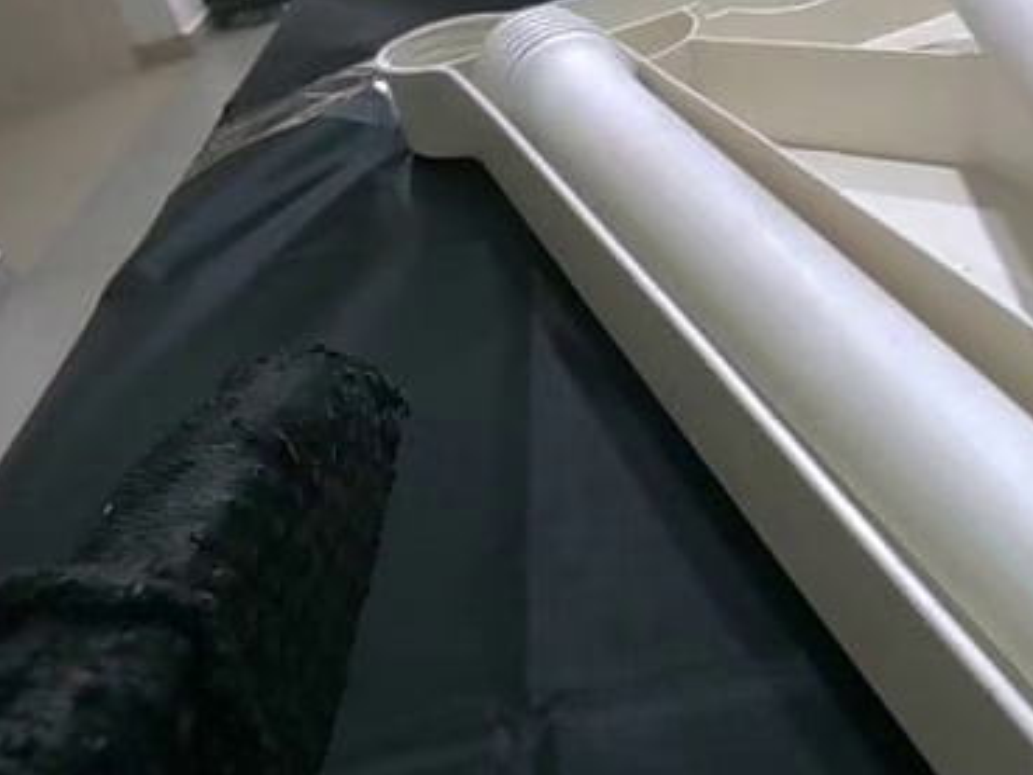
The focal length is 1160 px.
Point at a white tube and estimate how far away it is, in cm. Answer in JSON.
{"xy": [986, 502], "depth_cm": 16.8}
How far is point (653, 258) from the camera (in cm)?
25.5
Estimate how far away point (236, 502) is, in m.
0.071
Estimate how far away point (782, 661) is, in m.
0.191
